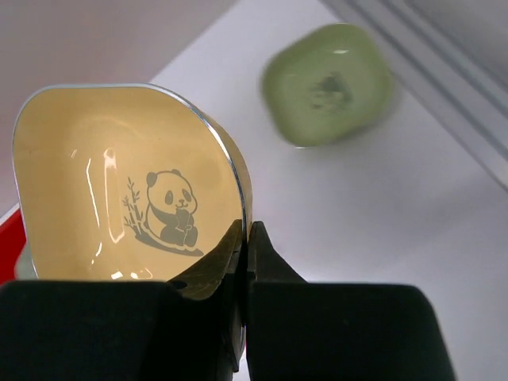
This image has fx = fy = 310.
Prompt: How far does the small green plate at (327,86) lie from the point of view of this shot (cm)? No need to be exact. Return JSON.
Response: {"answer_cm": 40}

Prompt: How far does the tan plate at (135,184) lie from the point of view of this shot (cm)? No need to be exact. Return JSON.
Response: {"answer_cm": 18}

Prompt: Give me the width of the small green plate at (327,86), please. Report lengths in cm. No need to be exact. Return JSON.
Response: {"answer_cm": 14}

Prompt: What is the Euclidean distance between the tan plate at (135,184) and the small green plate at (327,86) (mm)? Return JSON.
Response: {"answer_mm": 294}

